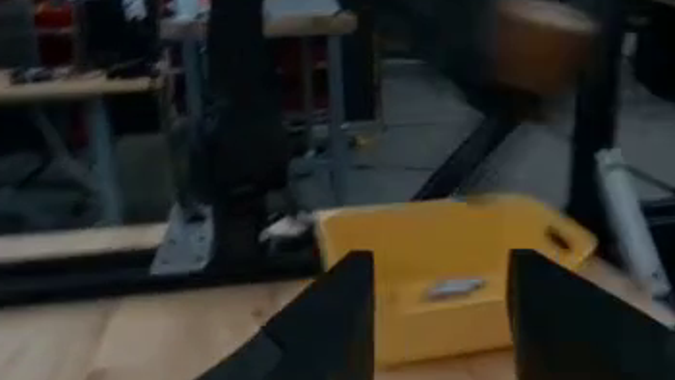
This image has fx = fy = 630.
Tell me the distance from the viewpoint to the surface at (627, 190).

around 602 millimeters

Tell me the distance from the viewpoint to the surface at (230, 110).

around 556 millimeters

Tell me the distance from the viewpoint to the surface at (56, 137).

around 3025 millimeters

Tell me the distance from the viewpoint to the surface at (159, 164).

around 3576 millimeters

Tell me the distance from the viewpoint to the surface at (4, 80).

around 2758 millimeters

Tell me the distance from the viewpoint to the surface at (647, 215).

around 666 millimeters

